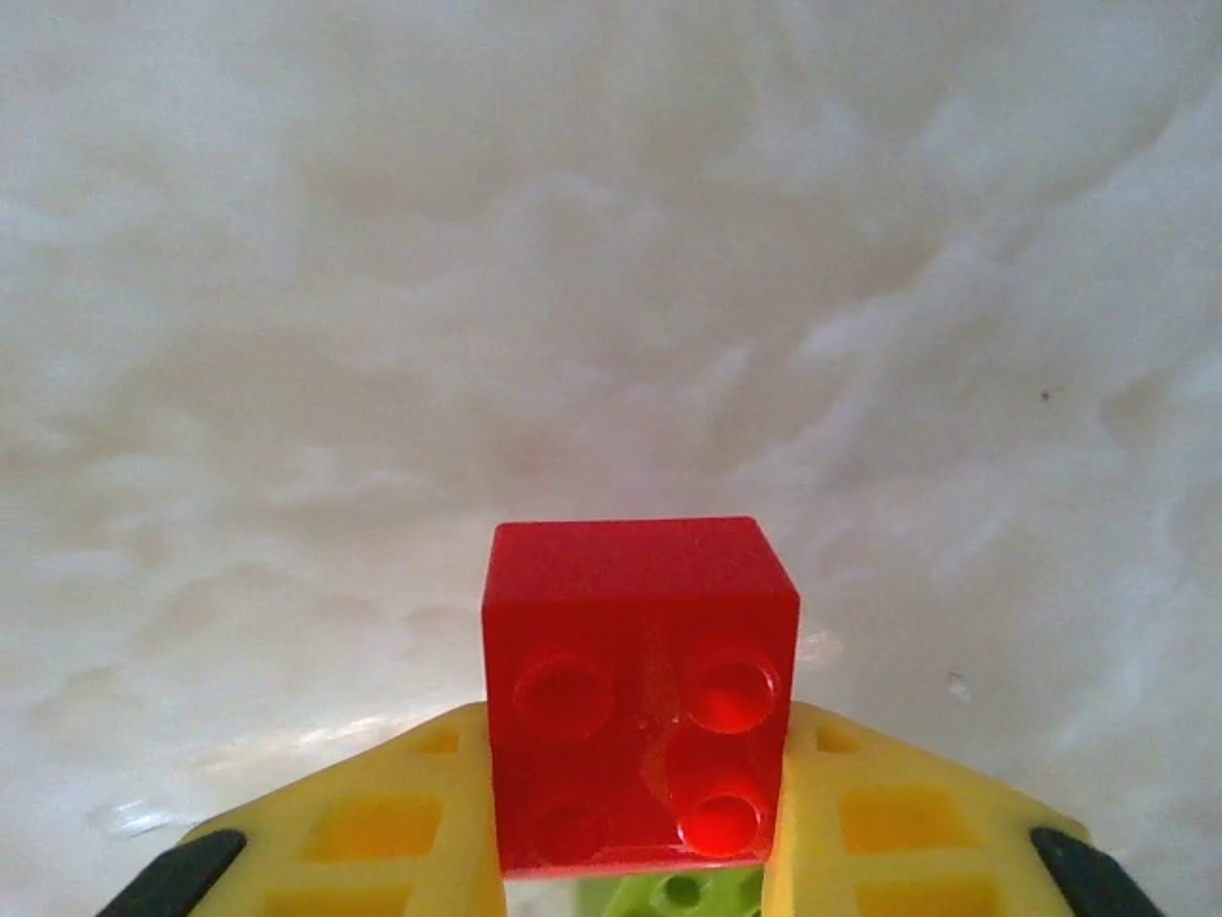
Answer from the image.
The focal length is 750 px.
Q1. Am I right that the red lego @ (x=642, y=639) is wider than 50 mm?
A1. No.

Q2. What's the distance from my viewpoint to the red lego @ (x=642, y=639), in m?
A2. ~0.076 m.

